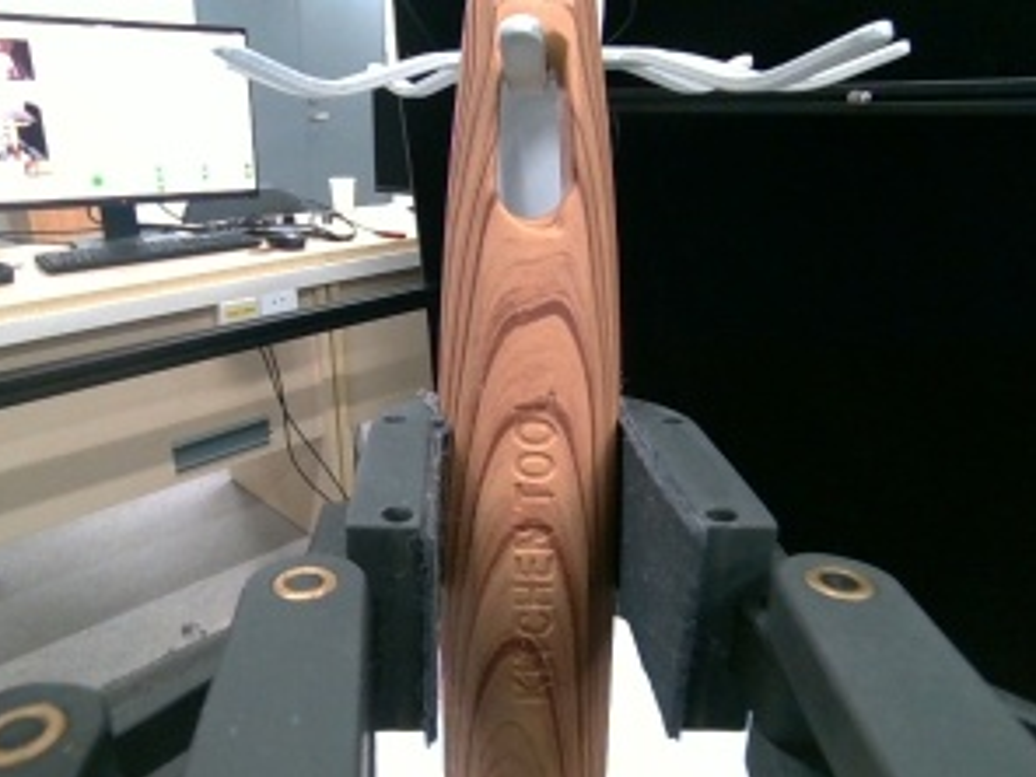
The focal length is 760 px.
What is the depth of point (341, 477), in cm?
169.3
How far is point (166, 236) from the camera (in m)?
1.611
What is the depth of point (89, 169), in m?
1.492
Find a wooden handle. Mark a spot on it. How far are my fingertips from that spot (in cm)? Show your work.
Where the fingertips would meet: at (517, 463), depth ~ 11.2 cm
Wooden handle: at (526, 386), depth ~ 9.5 cm
Forward = object depth - fingertip depth = 9.5 - 11.2 = -1.7 cm
Right of the fingertips ~ 0.0 cm
Down from the fingertips ~ -1.1 cm
Straight-line distance = sqrt(forward**2 + right**2 + down**2) = sqrt((-1.7)**2 + 0.0**2 + (-1.1)**2) = 2.0 cm
